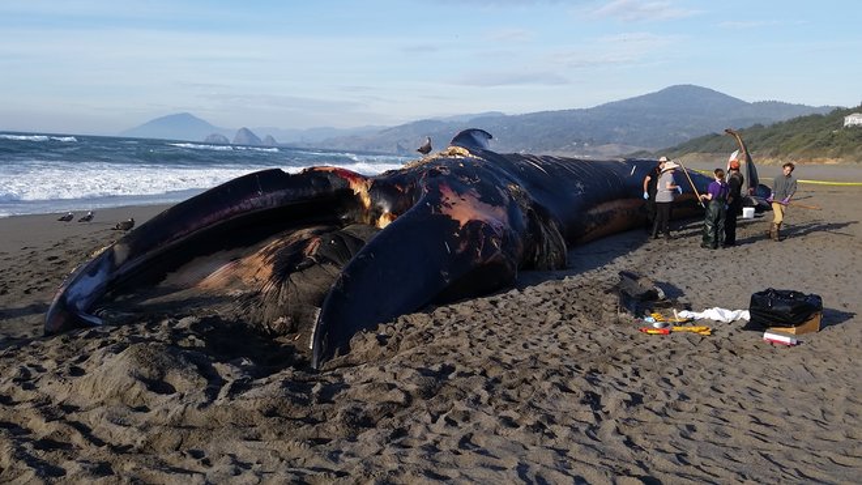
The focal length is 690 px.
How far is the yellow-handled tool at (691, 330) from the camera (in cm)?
580.5
